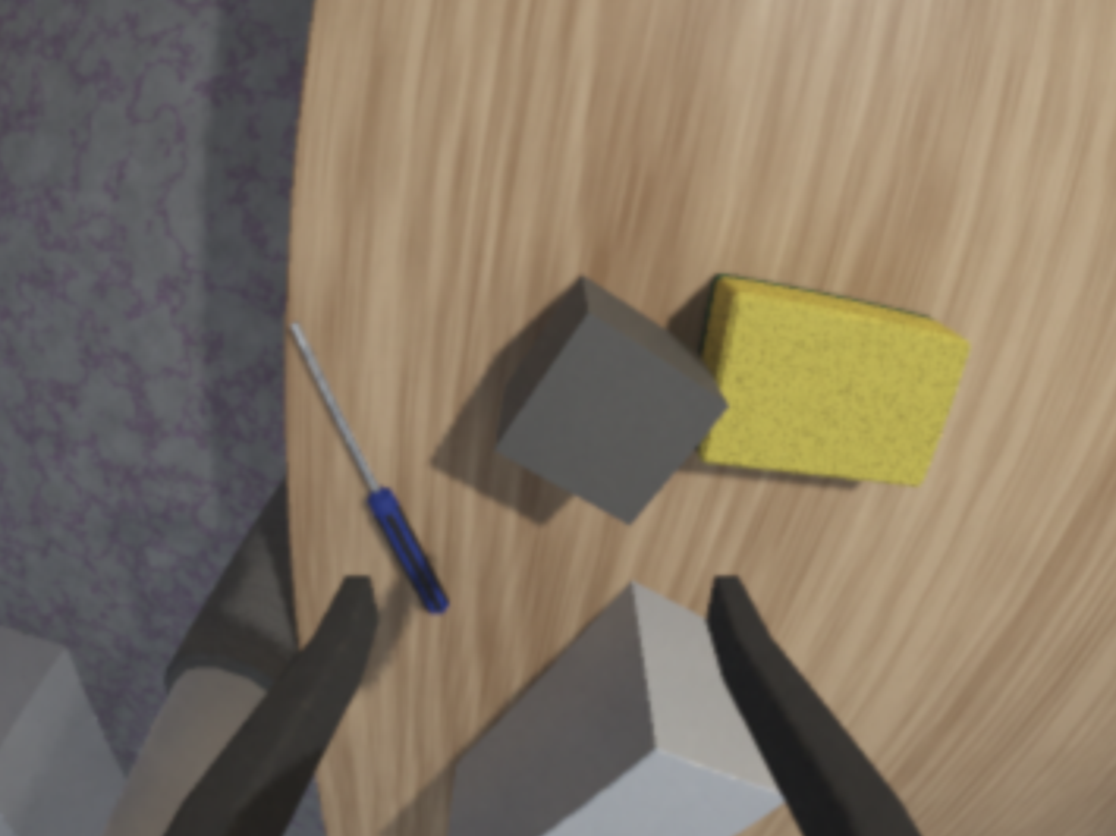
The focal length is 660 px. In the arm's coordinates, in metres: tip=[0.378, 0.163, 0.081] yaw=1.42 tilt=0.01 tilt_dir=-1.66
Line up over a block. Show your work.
Block: at (608, 403)
Spot straight below the gripper: (546, 411)
Offset right in the picture: about 0.019 m
Offset up in the picture: about 0.003 m
Picture right, in the arm's axes = (cos(yaw), sin(yaw)) = (cos(1.42), sin(1.42)) = (0.150, 0.989)
Picture up, in the arm's axes = (-sin(yaw), cos(yaw)) = (-0.989, 0.150)
Move = offset right * picture right + offset up * picture up = 0.019 * (0.150, 0.989) + 0.003 * (-0.989, 0.150) = (0.000, 0.019) m
New position = tip + move = (0.378, 0.163) + (0.000, 0.019) = (0.378, 0.182) m
Length of the move = sqrt(0.000^2 + 0.019^2) = 0.019 m
Lined up already (within 0.02 m)? 0.019 < 0.02, so yes
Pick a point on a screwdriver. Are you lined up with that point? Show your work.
Screwdriver: at (385, 504)
Spot straight below the gripper: (546, 411)
Offset right in the picture: about -0.066 m
Offset up in the picture: about -0.062 m
Picture right, in the arm's axes = (cos(yaw), sin(yaw)) = (cos(1.42), sin(1.42)) = (0.150, 0.989)
Picture up, in the arm's axes = (-sin(yaw), cos(yaw)) = (-0.989, 0.150)
Move = offset right * picture right + offset up * picture up = -0.066 * (0.150, 0.989) + (-0.062) * (-0.989, 0.150) = (0.051, -0.075) m
New position = tip + move = (0.378, 0.163) + (0.051, -0.075) = (0.429, 0.088) m
Length of the move = sqrt(0.051^2 + (-0.075)^2) = 0.091 m
Lined up (within 0.02 m)? 0.091 >= 0.02, so no
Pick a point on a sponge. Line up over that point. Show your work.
Sponge: at (825, 381)
Spot straight below the gripper: (546, 411)
Offset right in the picture: about 0.098 m
Offset up in the picture: about 0.006 m
Picture right, in the arm's axes = (cos(yaw), sin(yaw)) = (cos(1.42), sin(1.42)) = (0.150, 0.989)
Picture up, in the arm's axes = (-sin(yaw), cos(yaw)) = (-0.989, 0.150)
Move = offset right * picture right + offset up * picture up = 0.098 * (0.150, 0.989) + 0.006 * (-0.989, 0.150) = (0.009, 0.098) m
New position = tip + move = (0.378, 0.163) + (0.009, 0.098) = (0.387, 0.261) m
Length of the move = sqrt(0.009^2 + 0.098^2) = 0.098 m
Lined up already (within 0.02 m)? 0.098 >= 0.02, so no
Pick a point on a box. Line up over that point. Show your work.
Box: at (605, 774)
Spot straight below the gripper: (546, 411)
Offset right in the picture: about 0.024 m
Offset up in the picture: about -0.134 m
Picture right, in the arm's axes = (cos(yaw), sin(yaw)) = (cos(1.42), sin(1.42)) = (0.150, 0.989)
Picture up, in the arm's axes = (-sin(yaw), cos(yaw)) = (-0.989, 0.150)
Move = offset right * picture right + offset up * picture up = 0.024 * (0.150, 0.989) + (-0.134) * (-0.989, 0.150) = (0.136, 0.004) m
New position = tip + move = (0.378, 0.163) + (0.136, 0.004) = (0.514, 0.167) m
Length of the move = sqrt(0.136^2 + 0.004^2) = 0.136 m
Lined up already (within 0.02 m)? 0.136 >= 0.02, so no
